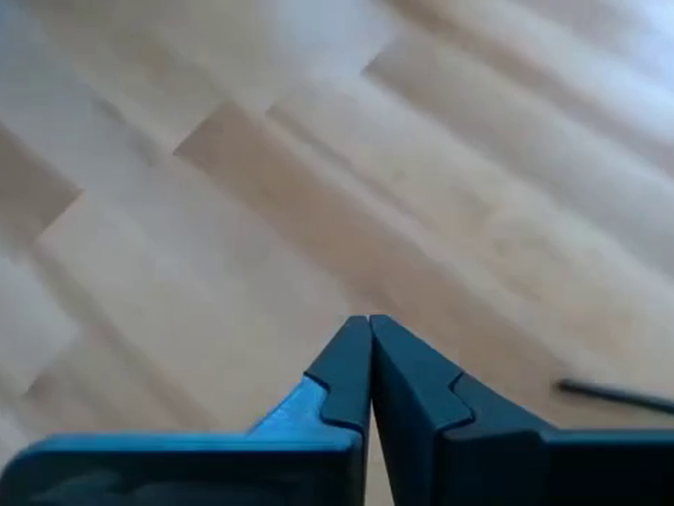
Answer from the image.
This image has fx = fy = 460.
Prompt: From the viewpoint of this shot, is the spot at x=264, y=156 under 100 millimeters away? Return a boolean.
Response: false

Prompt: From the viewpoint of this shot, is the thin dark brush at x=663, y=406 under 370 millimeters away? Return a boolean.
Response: true

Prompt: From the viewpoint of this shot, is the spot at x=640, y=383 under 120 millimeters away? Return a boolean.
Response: false

